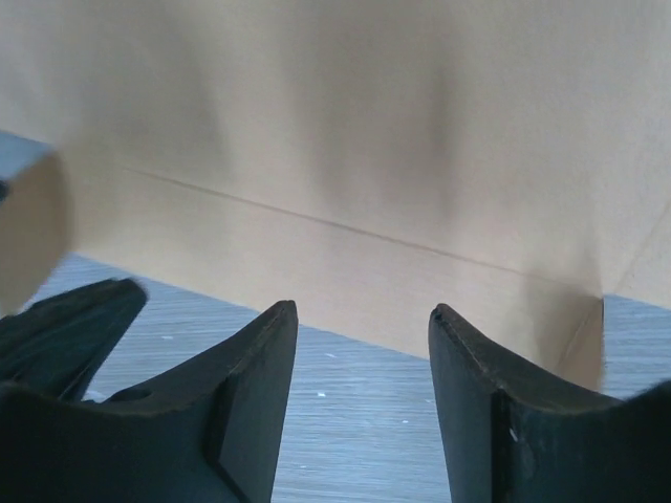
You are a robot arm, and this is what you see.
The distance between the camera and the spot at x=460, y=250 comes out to 18.5 cm.
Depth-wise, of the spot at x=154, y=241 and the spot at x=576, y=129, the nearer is the spot at x=576, y=129.
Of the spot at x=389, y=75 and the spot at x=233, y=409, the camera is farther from the spot at x=389, y=75.
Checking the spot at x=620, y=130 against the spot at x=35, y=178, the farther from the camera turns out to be the spot at x=35, y=178.
